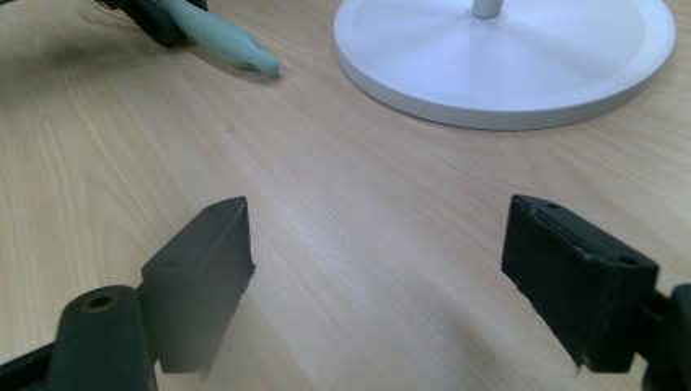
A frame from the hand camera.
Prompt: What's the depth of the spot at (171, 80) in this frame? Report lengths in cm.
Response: 25.1

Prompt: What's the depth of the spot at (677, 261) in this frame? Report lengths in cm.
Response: 13.5

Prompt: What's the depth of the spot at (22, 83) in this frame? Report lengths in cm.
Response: 27.5

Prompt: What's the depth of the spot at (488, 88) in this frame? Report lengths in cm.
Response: 19.2

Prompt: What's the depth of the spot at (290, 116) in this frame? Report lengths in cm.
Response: 21.2

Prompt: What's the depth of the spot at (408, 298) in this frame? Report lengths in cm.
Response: 13.9

